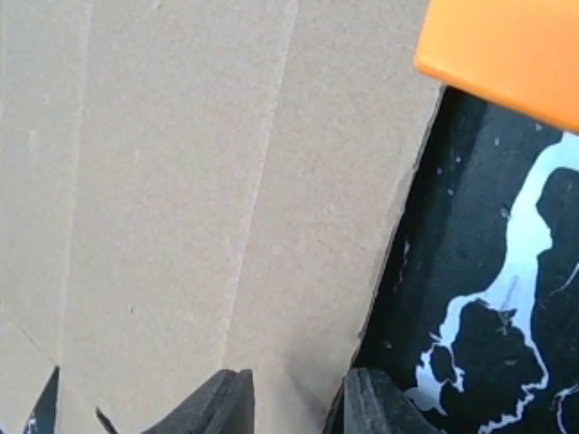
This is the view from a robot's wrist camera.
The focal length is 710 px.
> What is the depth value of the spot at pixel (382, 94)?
5.5 in.
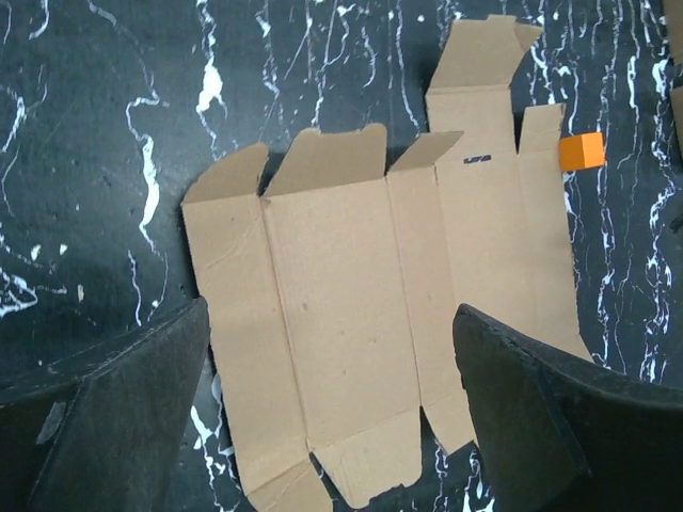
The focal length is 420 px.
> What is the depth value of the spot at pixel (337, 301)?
11.1 in.
